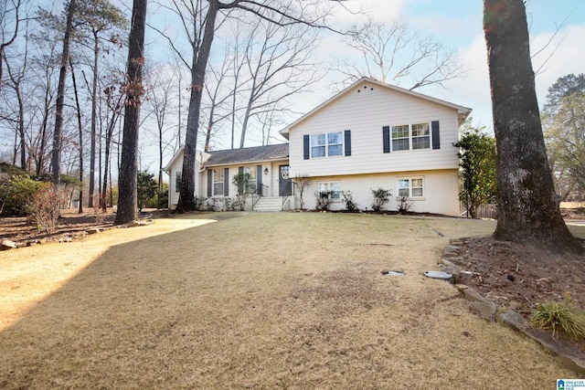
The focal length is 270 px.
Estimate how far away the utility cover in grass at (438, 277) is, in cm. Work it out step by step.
Edges: (423, 273), (453, 280)
Real size ≈ 36.0 cm
Size in the image = √((453 − 423)² + (280 − 273)²) = 31 px
Distance = focal length × real size / size in the image = 270 × 36.0 / 31 = 313.5 cm
